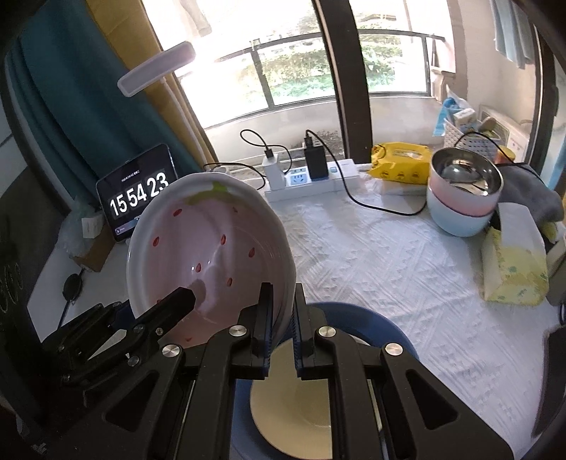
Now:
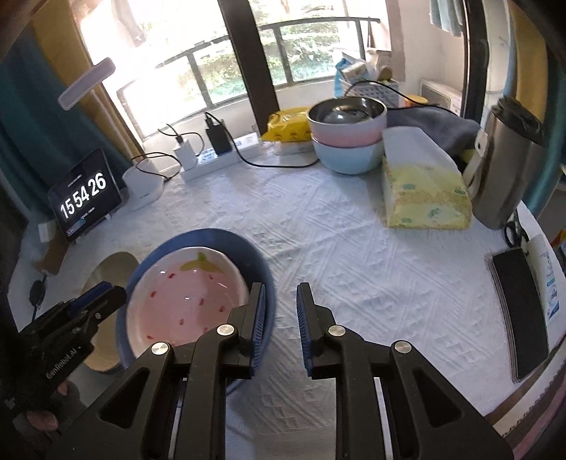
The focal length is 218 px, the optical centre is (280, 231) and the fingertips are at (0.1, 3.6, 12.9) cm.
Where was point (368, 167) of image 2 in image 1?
[475, 233]
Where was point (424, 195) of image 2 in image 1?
[520, 277]
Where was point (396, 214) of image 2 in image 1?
[496, 292]
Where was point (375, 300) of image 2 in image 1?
[466, 371]
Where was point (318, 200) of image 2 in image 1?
[427, 260]
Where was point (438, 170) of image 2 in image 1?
[534, 253]
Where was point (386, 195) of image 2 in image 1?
[487, 267]
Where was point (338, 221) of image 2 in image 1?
[445, 288]
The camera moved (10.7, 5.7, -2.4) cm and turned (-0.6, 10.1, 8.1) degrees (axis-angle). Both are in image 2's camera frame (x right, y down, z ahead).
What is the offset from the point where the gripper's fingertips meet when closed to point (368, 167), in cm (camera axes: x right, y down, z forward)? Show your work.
Same point in image 1: (475, 233)
Lens distortion: too large to triangulate
Depth by eye ≈ 28.8 cm
Right of the camera ≈ 12.9 cm
Down from the camera ≈ -9.3 cm
From the fingertips = (right, down, depth) - fingertips = (12.9, -9.3, 28.8) - (0.1, 3.6, 12.9) = (12.8, -12.9, 15.9) cm
Between the fingers? no
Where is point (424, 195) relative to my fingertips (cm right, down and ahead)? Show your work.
Same point in image 1: (520, 277)
Lens distortion: too large to triangulate
Depth by eye ≈ 20.9 cm
Right of the camera ≈ 16.7 cm
Down from the camera ≈ -4.2 cm
From the fingertips = (right, down, depth) - fingertips = (16.7, -4.2, 20.9) - (0.1, 3.6, 12.9) = (16.6, -7.8, 8.0) cm
Between the fingers? no
